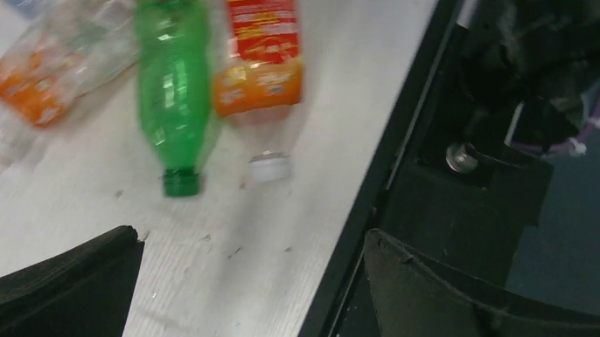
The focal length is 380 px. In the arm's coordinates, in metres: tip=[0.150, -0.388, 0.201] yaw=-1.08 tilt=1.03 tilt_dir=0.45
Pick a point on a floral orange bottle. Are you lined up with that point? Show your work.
Floral orange bottle: pixel (258, 80)
Spot straight below the gripper: (242, 241)
Error right in the image ≈ 0.007 m
Error up in the image ≈ 0.102 m
Image right, in the arm's axes = (cos(yaw), sin(yaw)) = (cos(-1.08), sin(-1.08)) = (0.471, -0.882)
Image up, in the arm's axes = (-sin(yaw), cos(yaw)) = (0.882, 0.471)
Move = error right * image right + error up * image up = 0.007 * (0.471, -0.882) + 0.102 * (0.882, 0.471) = (0.093, 0.042) m
New position = tip + move = (0.150, -0.388) + (0.093, 0.042) = (0.243, -0.346) m
Length of the move = sqrt(0.093^2 + 0.042^2) = 0.102 m
Lined up (within 0.02 m)? 0.102 >= 0.02, so no
